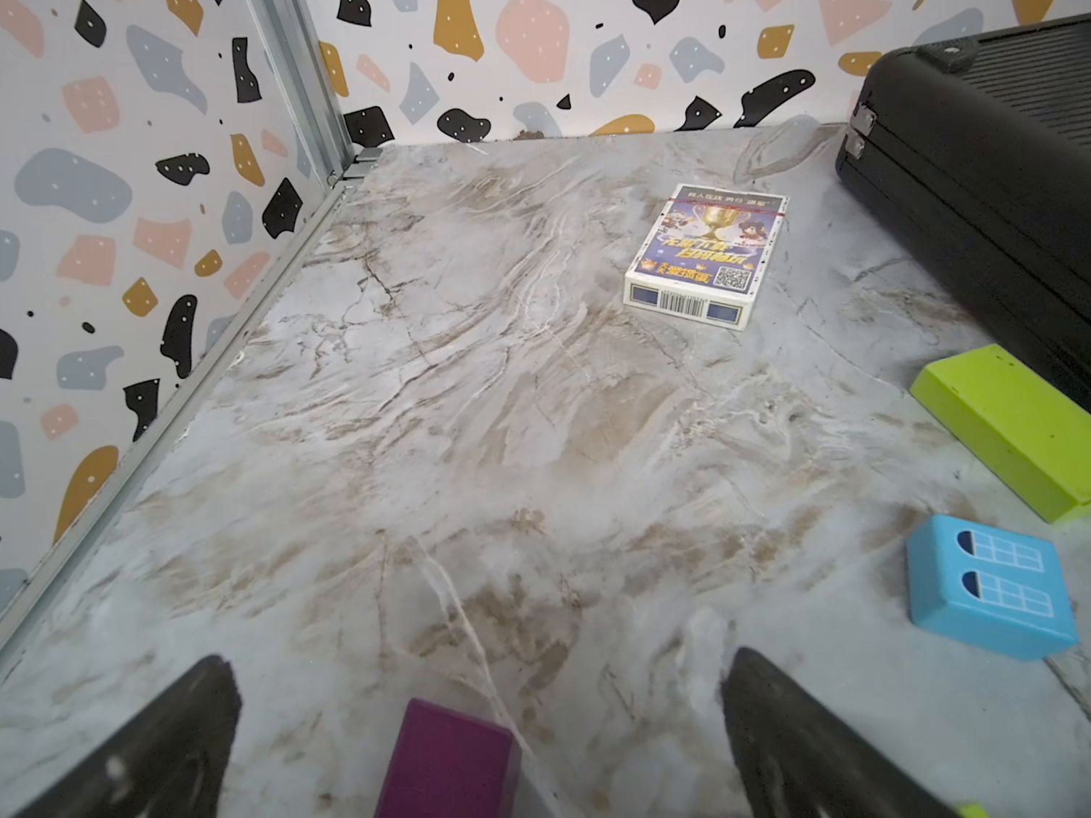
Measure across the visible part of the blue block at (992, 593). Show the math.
Actual size ≈ 3.3 cm
Edges: (979, 645), (1008, 531)
Apparent size = √((1008 − 979)² + (645 − 531)²) = 118 px
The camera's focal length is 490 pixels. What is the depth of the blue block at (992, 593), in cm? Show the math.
Depth = focal length × actual size ÷ apparent size = 490 × 3.3 ÷ 118 = 13.7 cm
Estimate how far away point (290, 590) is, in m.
0.191
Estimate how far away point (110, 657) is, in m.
0.185
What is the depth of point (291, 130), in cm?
43.9
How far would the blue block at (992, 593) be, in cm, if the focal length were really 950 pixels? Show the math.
Depth = focal length × actual size ÷ apparent size = 950 × 3.3 ÷ 118 = 26.6 cm
